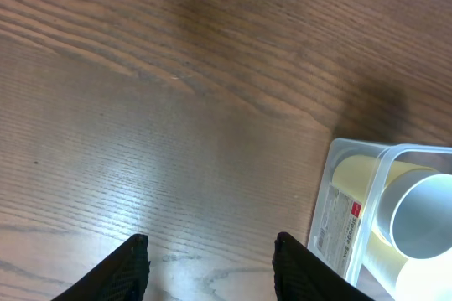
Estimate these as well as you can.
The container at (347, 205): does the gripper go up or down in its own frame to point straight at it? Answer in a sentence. In the tool frame, pointing straight at the container at (347, 205) requires the gripper to move down.
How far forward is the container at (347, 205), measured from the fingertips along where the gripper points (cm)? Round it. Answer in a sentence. Projected onto the approach axis, the distance from the fingertips to the container at (347, 205) comes to 14 cm.
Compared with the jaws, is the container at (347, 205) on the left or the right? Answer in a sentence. Relative to the end effector, the container at (347, 205) falls on the right.
